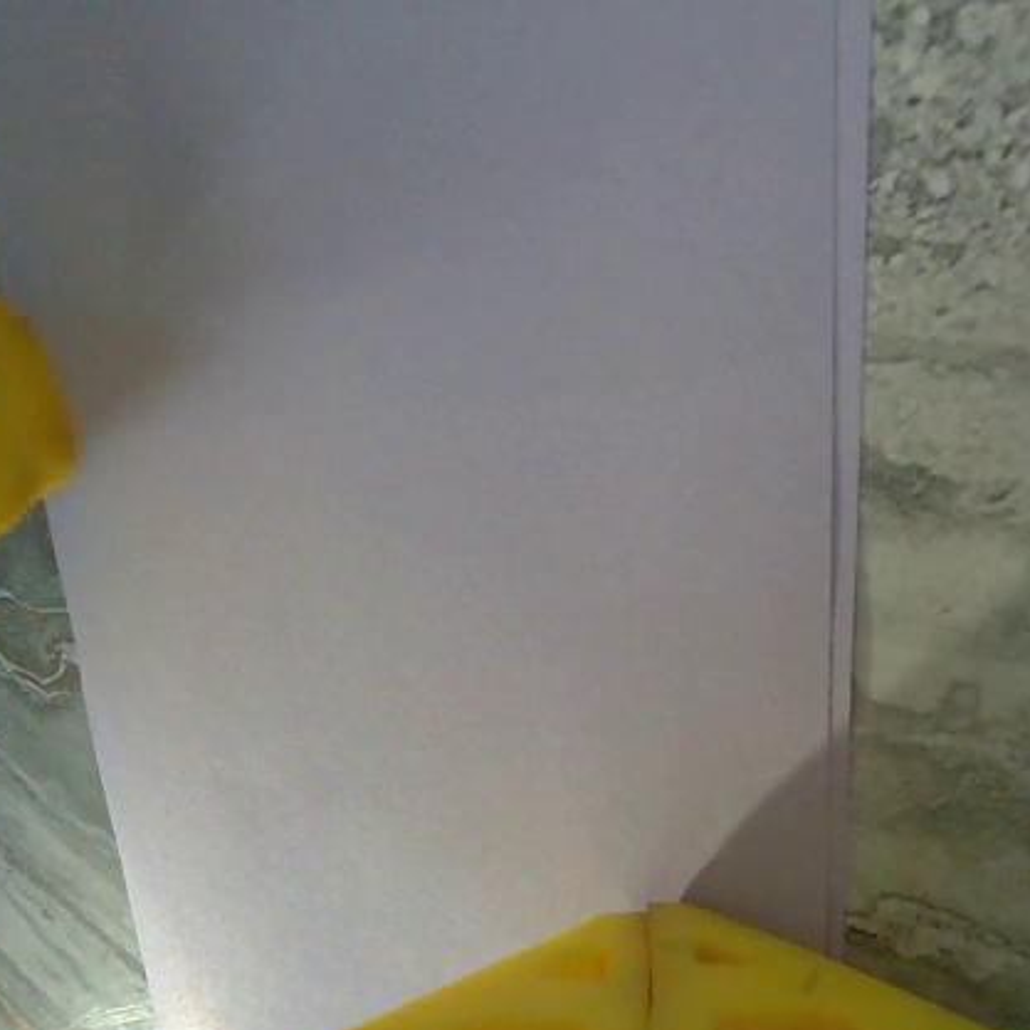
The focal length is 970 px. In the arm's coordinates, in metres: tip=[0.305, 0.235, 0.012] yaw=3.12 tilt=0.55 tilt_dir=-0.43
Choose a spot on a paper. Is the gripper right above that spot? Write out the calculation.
Paper: at (445, 309)
Where the gripper would land: (661, 951)
Error right in the image ≈ -0.020 m
Error up in the image ≈ 0.061 m
Image right, in the arm's axes = (cos(yaw), sin(yaw)) = (cos(3.12), sin(3.12)) = (-1.000, 0.022)
Image up, in the arm's axes = (-sin(yaw), cos(yaw)) = (-0.022, -1.000)
Move = error right * image right + error up * image up = -0.020 * (-1.000, 0.022) + 0.061 * (-0.022, -1.000) = (0.019, -0.061) m
Goal = tip + move = (0.305, 0.235) + (0.019, -0.061) = (0.324, 0.174) m
Distance to move = sqrt(0.019^2 + (-0.061)^2) = 0.064 m
Lined up (within 0.02 m)? 0.064 >= 0.02, so no
